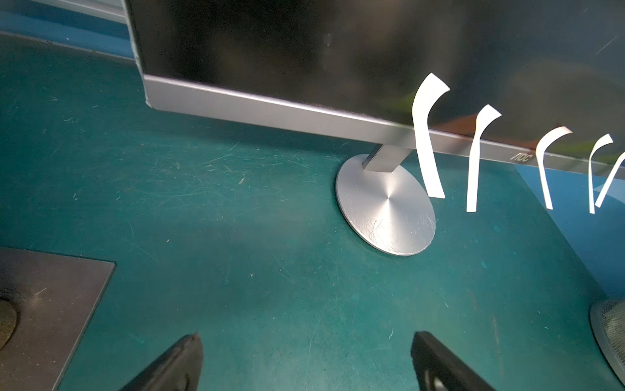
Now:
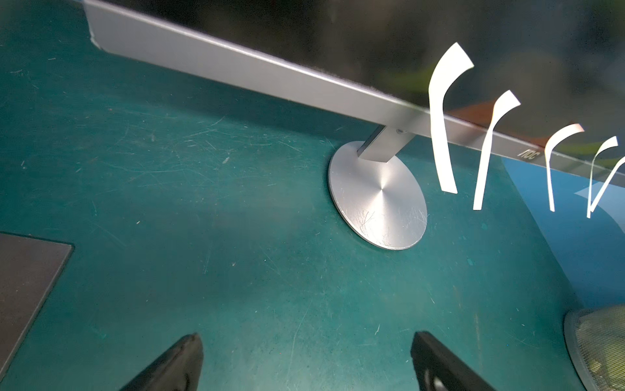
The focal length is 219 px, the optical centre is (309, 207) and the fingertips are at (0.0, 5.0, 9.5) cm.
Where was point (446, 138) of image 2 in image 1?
[432, 151]
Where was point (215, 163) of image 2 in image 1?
[232, 184]
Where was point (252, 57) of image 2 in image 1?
[263, 101]
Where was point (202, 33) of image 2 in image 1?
[225, 89]
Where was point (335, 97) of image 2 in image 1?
[331, 125]
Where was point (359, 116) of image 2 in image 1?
[355, 138]
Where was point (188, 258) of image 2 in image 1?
[211, 270]
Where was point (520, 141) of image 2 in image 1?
[510, 146]
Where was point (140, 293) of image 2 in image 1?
[171, 303]
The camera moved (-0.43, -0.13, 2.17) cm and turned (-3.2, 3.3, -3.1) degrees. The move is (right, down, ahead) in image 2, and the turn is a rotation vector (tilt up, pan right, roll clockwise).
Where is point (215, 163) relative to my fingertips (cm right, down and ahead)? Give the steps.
In image 1: (232, 184)
Lens distortion: small
Corrected for the turn = (232, 184) rotated by (3.2, -3.3, 3.1) degrees = (219, 166)
Shift in x = 219 − 215 = 4 px, too small to triangulate
Estimated depth ≈ 28.1 cm
Right of the camera ≈ -12.1 cm
Down from the camera ≈ -5.4 cm
From the fingertips = (right, down, depth) − fingertips = (-12.1, -5.4, 28.1) − (0.0, 5.0, 9.5) = (-12.1, -10.4, 18.6) cm
Is that point where the fingertips would close? no
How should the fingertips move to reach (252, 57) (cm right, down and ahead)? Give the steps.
In image 1: (263, 101)
Lens distortion: small
Corrected for the turn = (263, 101) rotated by (3.2, -3.3, 3.1) degrees = (254, 81)
Shift in y = 81 − 57 = 24 px
Pixels from centre = 81 − 207 = -126 px
Depth = (focal length × move down − pixels from centre × move ahead) / shift = (219 × (-0.13) − (-126) × 2.17) / 24 = (-28.47 − (-273.42)) / 24 = 244.95 / 24 = 10.2 cm
Right of the camera ≈ -2.6 cm
Down from the camera ≈ -6.6 cm
From the fingertips = (right, down, depth) − fingertips = (-2.6, -6.6, 10.2) − (0.0, 5.0, 9.5) = (-2.6, -11.6, 0.7) cm
Is that point where the fingertips would close? no
